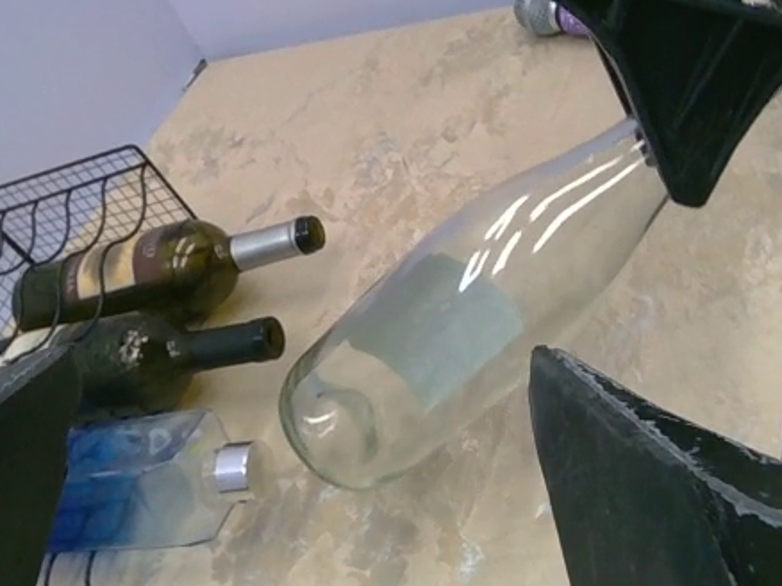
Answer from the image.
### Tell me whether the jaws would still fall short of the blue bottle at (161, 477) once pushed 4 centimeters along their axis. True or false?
True

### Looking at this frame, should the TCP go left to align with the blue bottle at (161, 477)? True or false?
True

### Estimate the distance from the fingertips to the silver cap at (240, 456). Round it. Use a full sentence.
The Euclidean distance from the gripper fingertips to the silver cap at (240, 456) is 12 inches.

